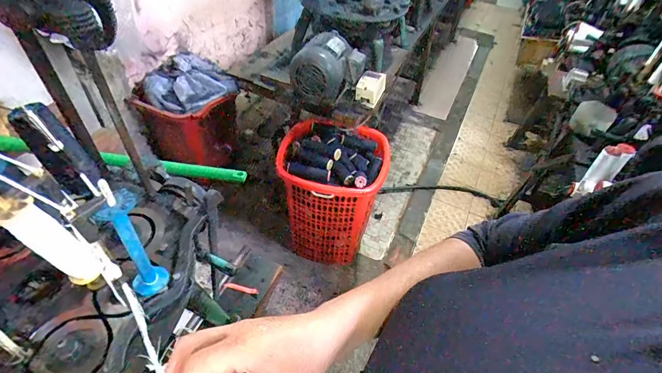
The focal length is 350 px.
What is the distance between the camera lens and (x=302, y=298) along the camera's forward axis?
4.660 feet

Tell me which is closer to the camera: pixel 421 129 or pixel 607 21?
pixel 607 21

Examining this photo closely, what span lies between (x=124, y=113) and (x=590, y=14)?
1.996 m

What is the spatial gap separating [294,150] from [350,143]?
0.728 ft

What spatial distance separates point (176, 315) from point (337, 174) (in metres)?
0.839

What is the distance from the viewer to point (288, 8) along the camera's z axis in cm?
204.8

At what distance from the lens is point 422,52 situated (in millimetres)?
2104

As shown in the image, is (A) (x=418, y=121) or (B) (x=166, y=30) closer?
(B) (x=166, y=30)

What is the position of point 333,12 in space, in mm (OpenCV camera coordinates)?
(8, -581, 1176)

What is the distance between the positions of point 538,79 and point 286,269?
145.4 centimetres

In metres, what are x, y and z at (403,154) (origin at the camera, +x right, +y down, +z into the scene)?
(0.415, -0.182, 1.999)

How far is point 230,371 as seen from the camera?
0.255m

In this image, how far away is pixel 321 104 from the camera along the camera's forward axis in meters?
1.221

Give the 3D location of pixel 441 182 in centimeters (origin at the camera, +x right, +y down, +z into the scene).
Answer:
(57.9, -2.1, 184.1)

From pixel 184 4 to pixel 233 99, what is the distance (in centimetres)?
42.7

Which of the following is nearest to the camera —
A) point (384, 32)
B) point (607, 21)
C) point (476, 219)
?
point (384, 32)

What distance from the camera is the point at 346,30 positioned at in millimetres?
1237

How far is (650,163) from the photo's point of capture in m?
0.896

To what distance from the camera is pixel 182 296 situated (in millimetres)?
517

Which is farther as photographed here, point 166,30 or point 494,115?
point 494,115

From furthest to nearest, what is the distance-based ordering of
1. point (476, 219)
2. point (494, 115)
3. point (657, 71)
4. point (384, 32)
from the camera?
point (494, 115), point (476, 219), point (384, 32), point (657, 71)

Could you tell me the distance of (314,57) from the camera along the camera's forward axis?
41.89 inches

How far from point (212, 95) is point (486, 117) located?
4.961 ft
